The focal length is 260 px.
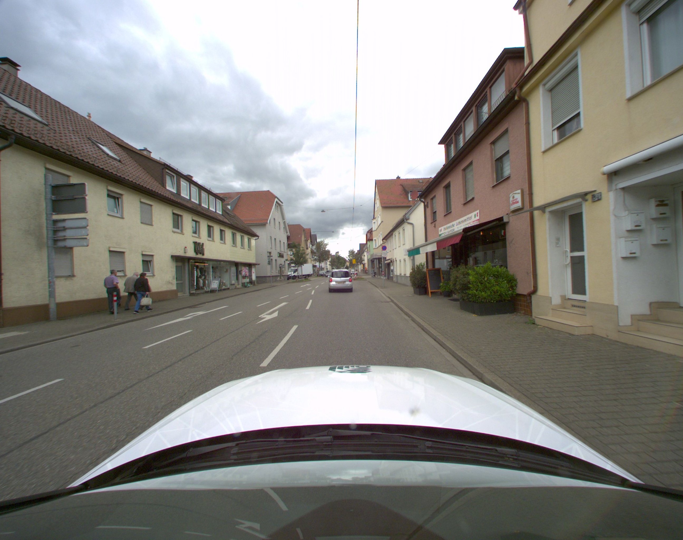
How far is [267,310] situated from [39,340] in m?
5.82

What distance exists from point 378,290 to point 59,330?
49.8ft

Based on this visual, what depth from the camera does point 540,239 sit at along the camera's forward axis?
240 inches

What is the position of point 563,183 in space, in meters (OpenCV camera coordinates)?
(4.57, -1.77, 5.39)

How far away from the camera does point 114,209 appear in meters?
12.0

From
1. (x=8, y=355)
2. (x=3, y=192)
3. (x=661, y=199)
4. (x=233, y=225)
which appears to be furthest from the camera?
(x=233, y=225)

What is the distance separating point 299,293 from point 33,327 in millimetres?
11158

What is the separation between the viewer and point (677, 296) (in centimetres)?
428

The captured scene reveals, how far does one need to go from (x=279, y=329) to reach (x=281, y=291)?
13.8m

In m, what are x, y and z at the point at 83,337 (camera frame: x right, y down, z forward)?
(-7.05, 1.83, 6.85)

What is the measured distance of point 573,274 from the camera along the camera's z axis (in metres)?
5.65

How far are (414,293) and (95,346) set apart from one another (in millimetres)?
12597

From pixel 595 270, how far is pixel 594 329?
110 centimetres

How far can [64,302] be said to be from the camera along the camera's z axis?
9.40m

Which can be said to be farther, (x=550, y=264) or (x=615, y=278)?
(x=550, y=264)

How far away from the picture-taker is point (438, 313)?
25.8 ft

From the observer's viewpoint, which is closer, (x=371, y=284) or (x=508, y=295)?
(x=508, y=295)

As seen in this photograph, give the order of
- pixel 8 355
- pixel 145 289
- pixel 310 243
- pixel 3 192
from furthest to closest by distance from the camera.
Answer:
pixel 310 243, pixel 145 289, pixel 3 192, pixel 8 355

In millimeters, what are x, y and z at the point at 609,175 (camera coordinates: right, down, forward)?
(4643, -1623, 4507)

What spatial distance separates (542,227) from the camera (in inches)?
236

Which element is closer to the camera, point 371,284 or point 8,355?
point 8,355

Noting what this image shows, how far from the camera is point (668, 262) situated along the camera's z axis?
14.2 feet

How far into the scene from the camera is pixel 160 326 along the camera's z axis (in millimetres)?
7945
